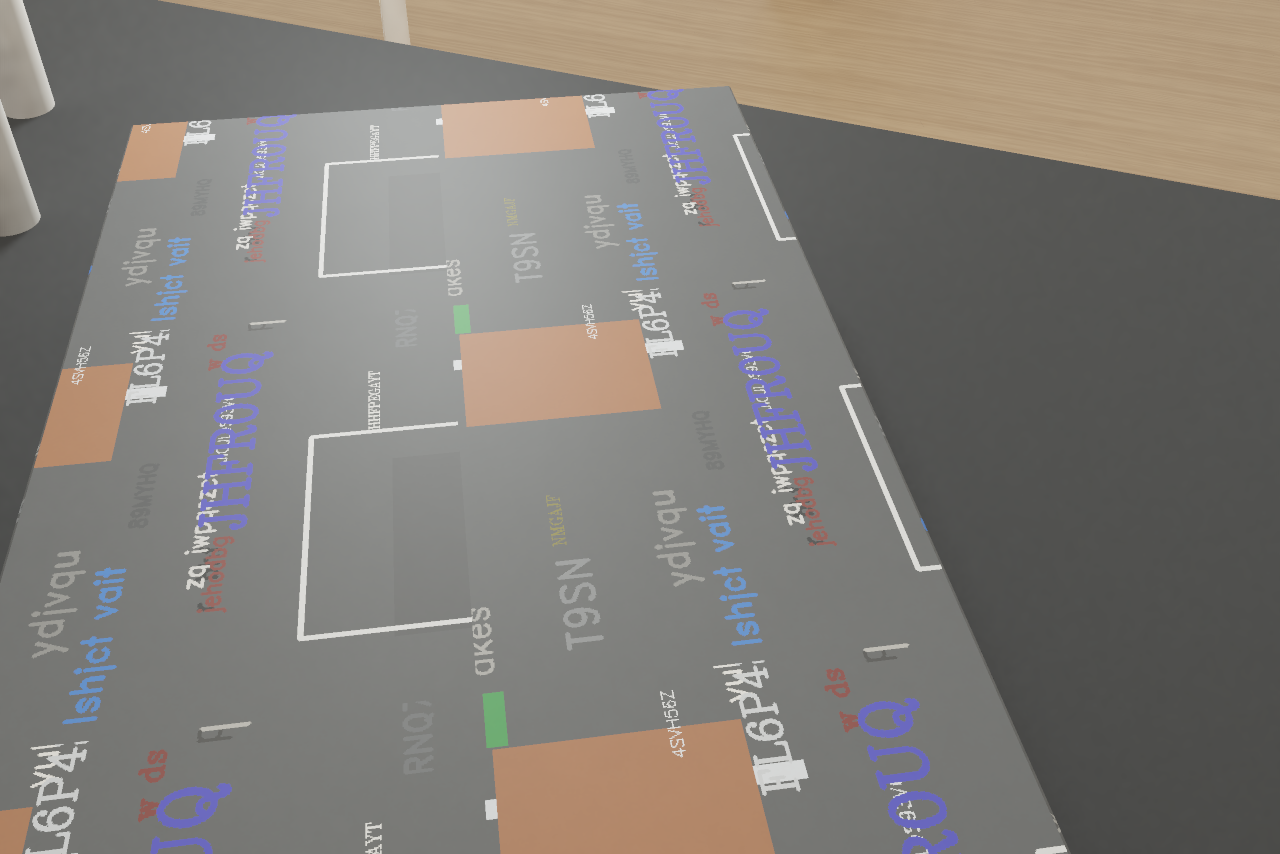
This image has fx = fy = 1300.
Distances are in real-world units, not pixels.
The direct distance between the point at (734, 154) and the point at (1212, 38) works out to 192.1 centimetres.
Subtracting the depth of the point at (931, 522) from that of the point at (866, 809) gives -12.8 centimetres.
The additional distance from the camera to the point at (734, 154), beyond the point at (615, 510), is 11.2 centimetres.
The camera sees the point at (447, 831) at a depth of 21.5 centimetres.
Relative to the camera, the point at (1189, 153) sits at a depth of 174.9 centimetres.
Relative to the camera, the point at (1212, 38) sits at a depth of 202.0 centimetres.
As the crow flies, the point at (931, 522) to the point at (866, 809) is 13.9 centimetres.
